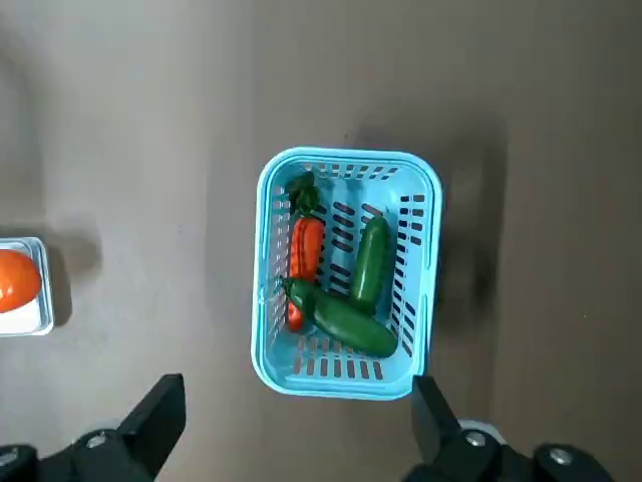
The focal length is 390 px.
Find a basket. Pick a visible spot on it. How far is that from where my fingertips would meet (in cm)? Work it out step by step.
Where the fingertips would meet: pixel (301, 378), depth: about 15.6 cm
Basket: pixel (341, 155), depth: about 41.1 cm
Forward = object depth - fingertip depth = 41.1 - 15.6 = 25.5 cm
Right of the fingertips: about 2.9 cm
Down from the fingertips: about -14.7 cm
Straight-line distance = sqrt(forward^2 + right^2 + down^2) = sqrt(25.5^2 + 2.9^2 + (-14.7)^2) = 29.6 cm
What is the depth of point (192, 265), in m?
0.583
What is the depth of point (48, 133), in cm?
56.6
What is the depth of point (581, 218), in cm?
56.5
